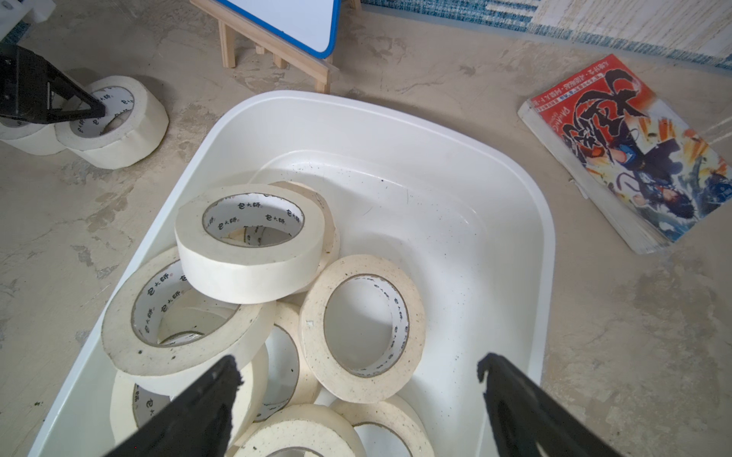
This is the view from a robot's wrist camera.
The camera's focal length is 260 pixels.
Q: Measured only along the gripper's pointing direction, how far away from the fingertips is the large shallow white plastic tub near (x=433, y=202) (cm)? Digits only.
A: 23.2
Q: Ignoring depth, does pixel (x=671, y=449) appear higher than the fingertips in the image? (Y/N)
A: N.
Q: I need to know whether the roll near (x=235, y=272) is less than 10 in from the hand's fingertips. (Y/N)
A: Y.
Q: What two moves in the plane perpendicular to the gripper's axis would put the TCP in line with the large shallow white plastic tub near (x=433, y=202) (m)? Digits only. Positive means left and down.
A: -0.085, 0.029
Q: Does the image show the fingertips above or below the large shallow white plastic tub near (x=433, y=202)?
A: Below.
